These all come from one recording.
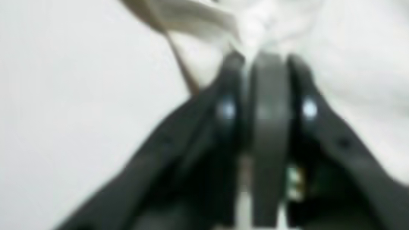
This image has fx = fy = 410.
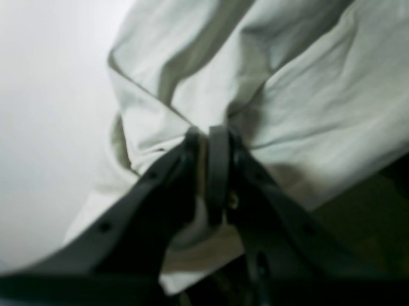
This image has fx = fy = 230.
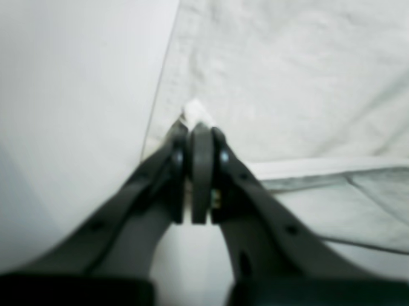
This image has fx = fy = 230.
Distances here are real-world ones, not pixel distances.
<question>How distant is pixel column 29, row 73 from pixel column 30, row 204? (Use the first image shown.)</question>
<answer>About 4.9 cm.</answer>
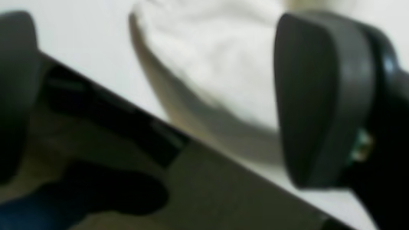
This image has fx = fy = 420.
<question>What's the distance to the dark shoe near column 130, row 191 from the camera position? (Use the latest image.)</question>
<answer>Somewhere near 101.8 cm.</answer>
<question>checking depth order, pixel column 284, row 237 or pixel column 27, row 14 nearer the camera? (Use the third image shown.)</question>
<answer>Pixel column 284, row 237, it seems.</answer>
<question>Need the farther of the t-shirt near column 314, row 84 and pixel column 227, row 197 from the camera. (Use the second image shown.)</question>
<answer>It's the t-shirt near column 314, row 84.</answer>
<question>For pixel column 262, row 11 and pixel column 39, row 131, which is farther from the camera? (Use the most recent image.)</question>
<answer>Pixel column 39, row 131 is farther.</answer>
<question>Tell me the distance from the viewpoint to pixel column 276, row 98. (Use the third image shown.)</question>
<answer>I'd say 19.3 cm.</answer>
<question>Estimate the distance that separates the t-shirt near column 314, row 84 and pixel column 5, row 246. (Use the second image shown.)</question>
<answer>Roughly 36.7 cm.</answer>
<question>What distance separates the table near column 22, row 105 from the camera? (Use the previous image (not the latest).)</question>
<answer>Maybe 17.8 cm.</answer>
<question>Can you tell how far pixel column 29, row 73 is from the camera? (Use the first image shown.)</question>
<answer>Looks like 14.6 cm.</answer>
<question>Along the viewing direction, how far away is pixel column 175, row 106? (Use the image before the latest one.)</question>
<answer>18.8 cm, roughly.</answer>
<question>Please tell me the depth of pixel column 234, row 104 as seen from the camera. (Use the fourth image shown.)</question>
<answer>I'd estimate 20.4 cm.</answer>
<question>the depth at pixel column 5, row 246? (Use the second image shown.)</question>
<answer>I'd say 27.6 cm.</answer>
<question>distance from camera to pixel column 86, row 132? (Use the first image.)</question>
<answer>It's roughly 15.3 cm from the lens.</answer>
